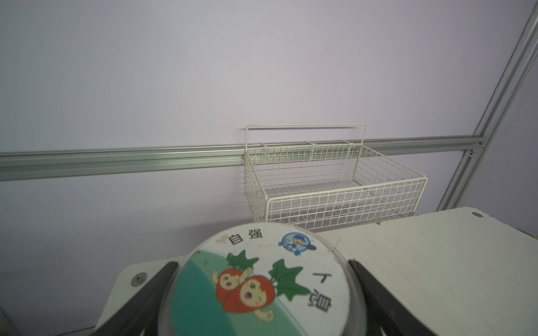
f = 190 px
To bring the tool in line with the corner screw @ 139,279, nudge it left.
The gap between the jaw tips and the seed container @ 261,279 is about 2 centimetres.
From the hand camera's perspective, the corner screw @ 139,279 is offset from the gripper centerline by 8 centimetres down.
